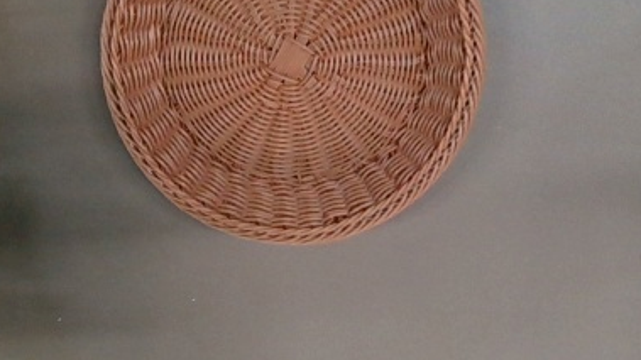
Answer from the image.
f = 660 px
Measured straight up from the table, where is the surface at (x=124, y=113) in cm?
5
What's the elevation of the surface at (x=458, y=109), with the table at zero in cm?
5
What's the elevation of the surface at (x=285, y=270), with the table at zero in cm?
0
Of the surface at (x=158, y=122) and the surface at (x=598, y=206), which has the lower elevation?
surface at (x=598, y=206)
